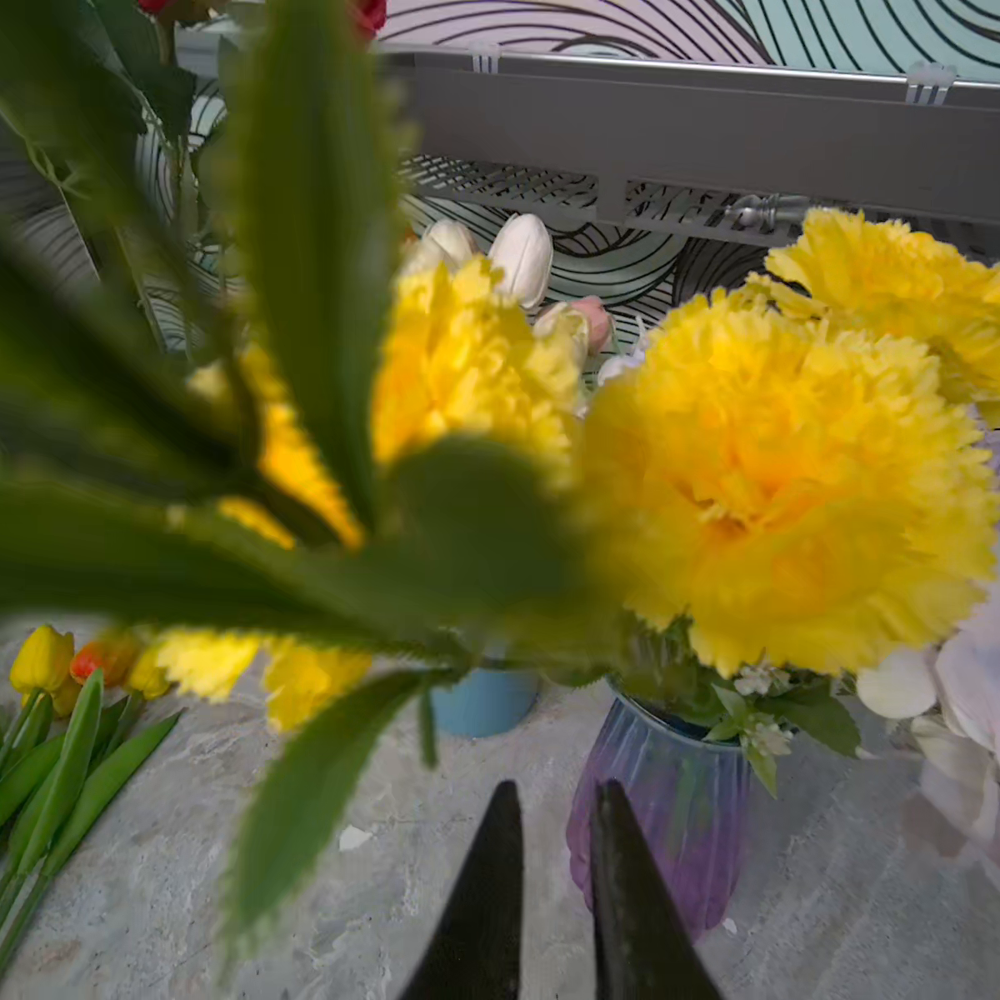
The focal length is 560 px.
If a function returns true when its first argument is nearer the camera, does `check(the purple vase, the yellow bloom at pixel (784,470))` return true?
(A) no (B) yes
A
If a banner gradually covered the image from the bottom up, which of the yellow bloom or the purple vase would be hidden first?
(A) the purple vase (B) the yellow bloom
A
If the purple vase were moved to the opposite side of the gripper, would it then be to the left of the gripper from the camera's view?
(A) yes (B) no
A
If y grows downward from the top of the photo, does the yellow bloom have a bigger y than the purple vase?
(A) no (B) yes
A
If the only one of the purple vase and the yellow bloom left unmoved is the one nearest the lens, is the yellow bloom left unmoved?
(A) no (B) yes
B
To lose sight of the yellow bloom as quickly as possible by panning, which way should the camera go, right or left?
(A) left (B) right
A
